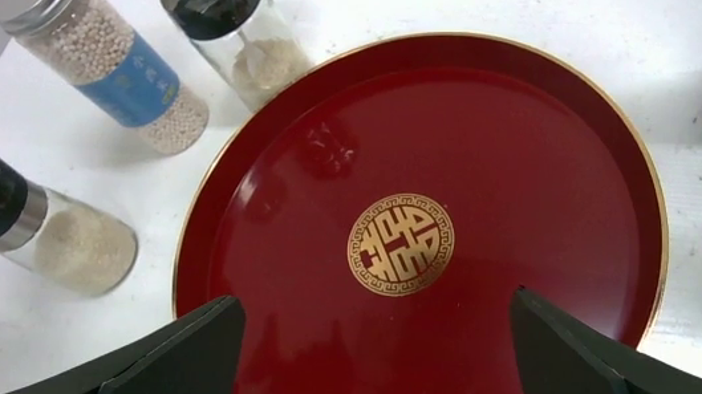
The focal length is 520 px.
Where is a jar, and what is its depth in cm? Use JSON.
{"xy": [43, 4], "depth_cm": 30.5}
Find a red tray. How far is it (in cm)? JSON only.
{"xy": [435, 173], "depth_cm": 34.5}
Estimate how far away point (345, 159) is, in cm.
37.2
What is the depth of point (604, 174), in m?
0.310
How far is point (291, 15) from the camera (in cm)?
45.7
